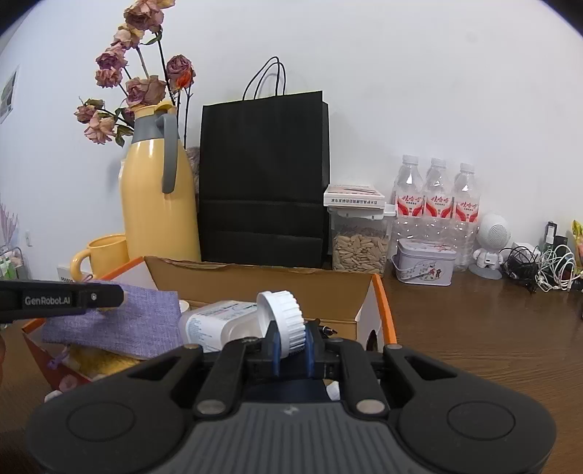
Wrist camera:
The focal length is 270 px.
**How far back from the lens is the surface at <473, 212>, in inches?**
17.3in

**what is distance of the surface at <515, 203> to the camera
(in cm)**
44.9cm

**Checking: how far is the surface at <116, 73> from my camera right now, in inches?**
15.5in

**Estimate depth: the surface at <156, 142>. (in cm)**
36.5cm

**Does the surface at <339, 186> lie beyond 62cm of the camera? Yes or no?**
no

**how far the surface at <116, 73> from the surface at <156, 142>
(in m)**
0.285m

